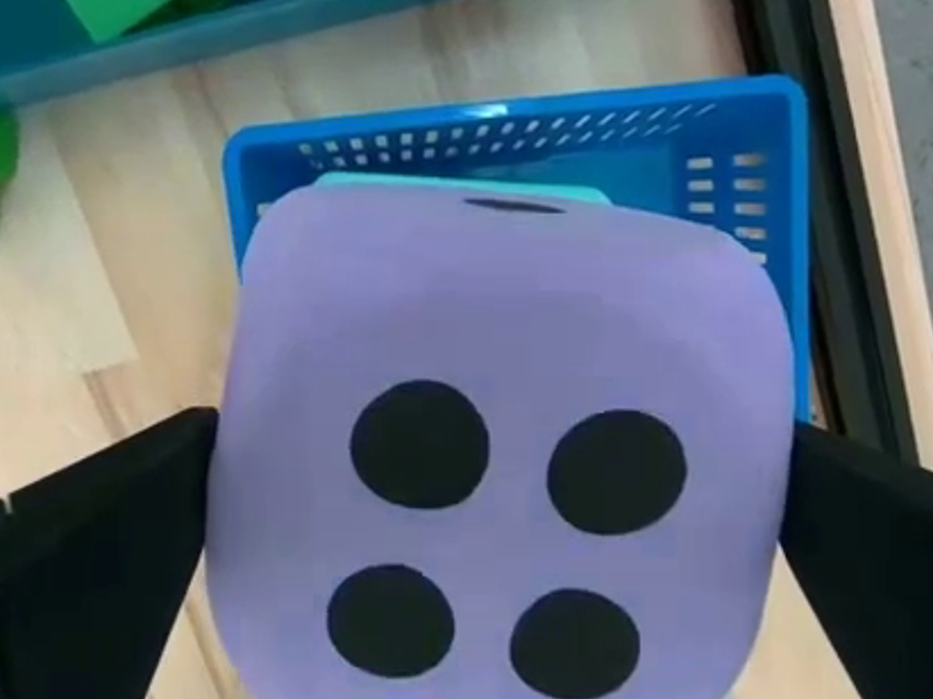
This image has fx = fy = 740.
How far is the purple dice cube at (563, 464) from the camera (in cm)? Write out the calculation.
Real size ≈ 7.2 cm
Endpoints: (219, 440), (787, 480)
Size in pixels = √((787 − 219)² + (480 − 440)²) = 569 px
Distance = focal length × real size ÷ size in pixels = 740 × 7.2 ÷ 569 = 9.4 cm
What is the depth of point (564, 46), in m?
0.243
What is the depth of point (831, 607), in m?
0.090
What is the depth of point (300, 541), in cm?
9.4
